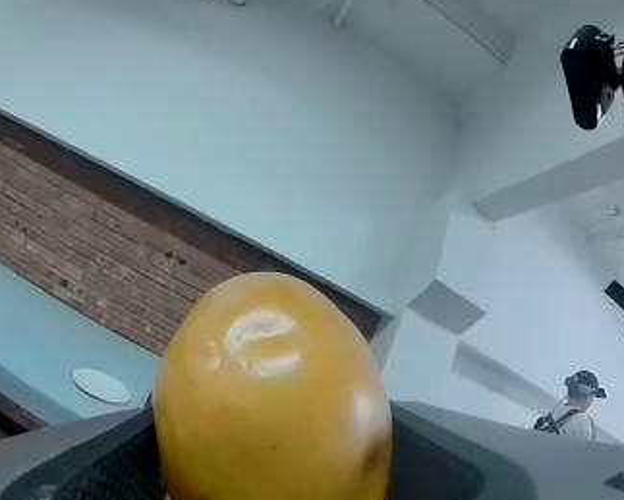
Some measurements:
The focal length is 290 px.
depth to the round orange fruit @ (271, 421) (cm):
6.0
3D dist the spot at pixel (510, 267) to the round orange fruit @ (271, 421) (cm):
222.3
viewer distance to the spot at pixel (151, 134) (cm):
121.1
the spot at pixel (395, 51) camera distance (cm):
185.0
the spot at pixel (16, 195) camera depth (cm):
102.3
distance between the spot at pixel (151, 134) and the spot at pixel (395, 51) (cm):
171.2
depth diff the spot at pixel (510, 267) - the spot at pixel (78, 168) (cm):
65.3
